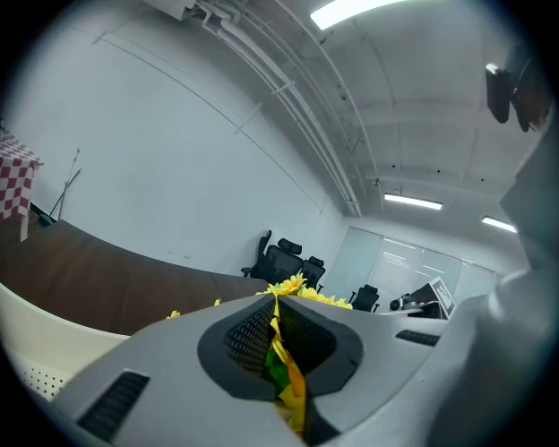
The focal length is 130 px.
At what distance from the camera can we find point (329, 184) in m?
2.98

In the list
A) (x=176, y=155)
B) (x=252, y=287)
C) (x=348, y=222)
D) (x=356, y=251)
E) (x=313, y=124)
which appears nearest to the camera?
(x=252, y=287)

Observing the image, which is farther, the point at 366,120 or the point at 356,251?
the point at 356,251

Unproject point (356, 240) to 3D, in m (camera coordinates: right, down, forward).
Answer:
(2.077, 0.463, 3.361)

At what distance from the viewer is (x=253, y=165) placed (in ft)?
5.64

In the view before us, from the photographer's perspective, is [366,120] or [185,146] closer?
[185,146]

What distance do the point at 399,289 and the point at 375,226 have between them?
1689mm

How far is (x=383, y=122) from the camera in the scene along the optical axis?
163.4 cm

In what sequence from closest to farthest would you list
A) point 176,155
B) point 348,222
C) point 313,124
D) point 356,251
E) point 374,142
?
point 176,155 → point 313,124 → point 374,142 → point 356,251 → point 348,222

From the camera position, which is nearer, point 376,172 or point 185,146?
point 185,146

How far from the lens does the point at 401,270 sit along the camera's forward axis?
239.9 cm

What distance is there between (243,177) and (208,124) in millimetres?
775

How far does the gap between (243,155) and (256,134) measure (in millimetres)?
366

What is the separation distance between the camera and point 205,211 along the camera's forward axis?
1.47 metres

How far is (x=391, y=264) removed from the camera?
8.541 feet

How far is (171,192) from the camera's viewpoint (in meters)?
1.19

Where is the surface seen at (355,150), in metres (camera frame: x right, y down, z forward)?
(1.676, -1.635, 2.551)

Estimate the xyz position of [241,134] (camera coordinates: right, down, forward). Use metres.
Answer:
(-0.484, -1.129, 1.505)

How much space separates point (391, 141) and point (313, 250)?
283.4cm

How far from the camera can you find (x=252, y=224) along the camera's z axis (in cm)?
190.8

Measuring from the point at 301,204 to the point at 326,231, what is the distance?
1232 mm

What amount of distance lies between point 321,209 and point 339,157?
1271mm

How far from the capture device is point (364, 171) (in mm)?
2959
